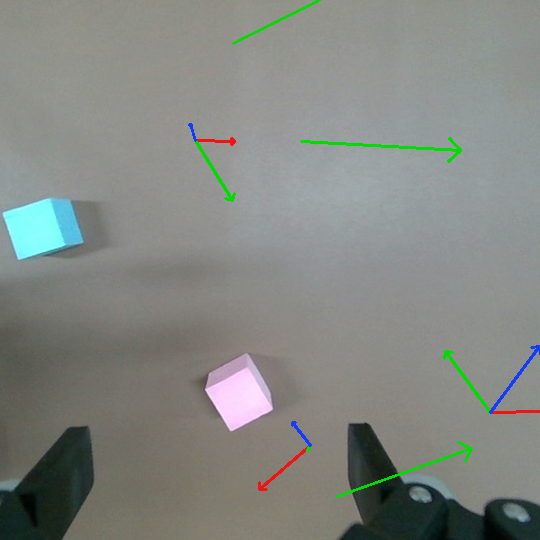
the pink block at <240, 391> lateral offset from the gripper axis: Right 0.2 cm
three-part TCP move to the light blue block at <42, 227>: Left 23.0 cm; up 7.1 cm; forward 35.7 cm
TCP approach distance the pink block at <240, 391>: 34.2 cm
